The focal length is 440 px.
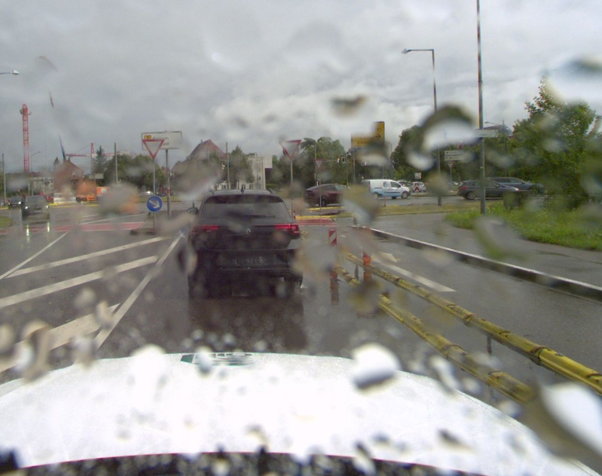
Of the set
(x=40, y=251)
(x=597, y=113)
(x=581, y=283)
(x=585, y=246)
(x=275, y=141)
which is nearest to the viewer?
(x=581, y=283)

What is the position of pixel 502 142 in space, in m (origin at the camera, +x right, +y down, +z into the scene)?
(30.51, -15.41, 76.23)

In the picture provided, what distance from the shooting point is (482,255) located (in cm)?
996

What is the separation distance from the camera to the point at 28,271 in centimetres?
807

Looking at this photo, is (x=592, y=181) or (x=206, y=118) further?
(x=592, y=181)

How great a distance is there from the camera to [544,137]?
70.5 ft

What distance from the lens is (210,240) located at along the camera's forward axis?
6.13 m

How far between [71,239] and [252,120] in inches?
299

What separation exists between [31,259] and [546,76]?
22.4 m

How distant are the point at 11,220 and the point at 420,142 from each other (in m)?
25.0

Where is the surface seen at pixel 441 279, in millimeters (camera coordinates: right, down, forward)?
(2162, 625, 7961)

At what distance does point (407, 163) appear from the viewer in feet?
67.9

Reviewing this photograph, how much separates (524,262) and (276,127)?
9.30 meters

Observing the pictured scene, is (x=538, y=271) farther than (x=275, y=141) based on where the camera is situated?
No

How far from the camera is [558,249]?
1023 centimetres

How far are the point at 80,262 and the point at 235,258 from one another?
15.7 ft

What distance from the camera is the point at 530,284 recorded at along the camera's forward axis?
25.1 ft

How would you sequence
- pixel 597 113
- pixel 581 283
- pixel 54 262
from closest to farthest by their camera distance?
pixel 581 283 → pixel 54 262 → pixel 597 113

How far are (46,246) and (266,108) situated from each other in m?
8.72

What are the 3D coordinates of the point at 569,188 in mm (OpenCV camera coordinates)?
(10473, -2133, 20387)

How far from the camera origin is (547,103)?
70.3ft

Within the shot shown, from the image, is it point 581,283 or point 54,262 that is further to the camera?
point 54,262

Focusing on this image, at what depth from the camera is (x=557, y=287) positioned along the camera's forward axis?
297 inches
